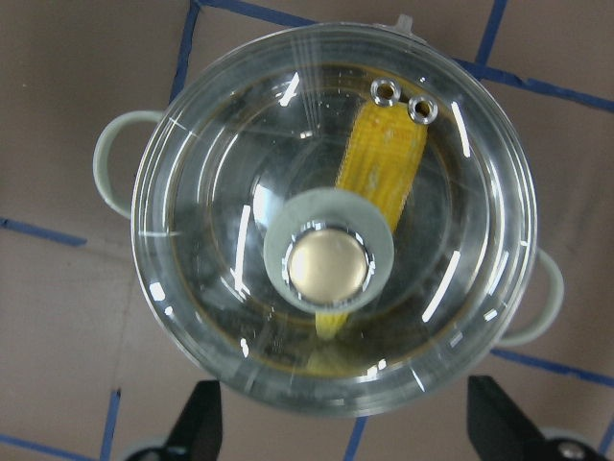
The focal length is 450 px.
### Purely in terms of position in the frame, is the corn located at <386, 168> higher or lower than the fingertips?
higher

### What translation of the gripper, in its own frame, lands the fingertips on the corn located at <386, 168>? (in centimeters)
4.0 cm right, 8.3 cm up, 15.1 cm forward

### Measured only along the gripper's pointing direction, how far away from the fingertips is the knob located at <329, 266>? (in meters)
0.051 m

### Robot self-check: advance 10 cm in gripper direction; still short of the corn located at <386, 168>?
yes

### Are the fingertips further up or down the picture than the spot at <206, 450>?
up

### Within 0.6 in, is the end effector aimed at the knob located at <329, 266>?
no

